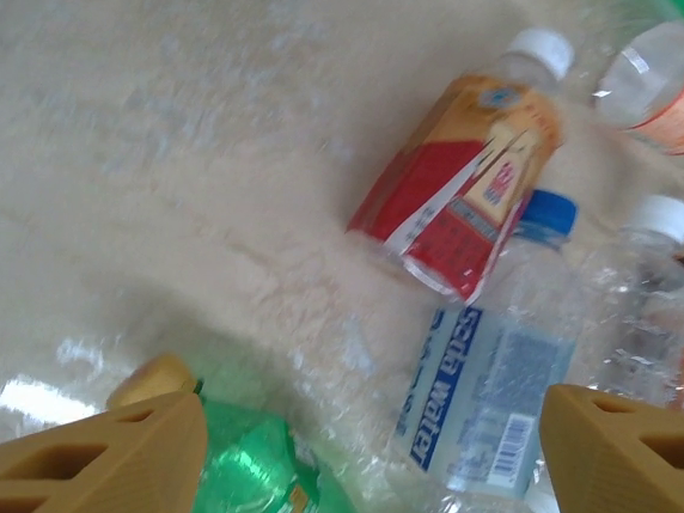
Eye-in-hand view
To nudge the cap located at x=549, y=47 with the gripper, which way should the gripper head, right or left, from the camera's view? Right
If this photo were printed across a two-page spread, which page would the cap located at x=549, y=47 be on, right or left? Right
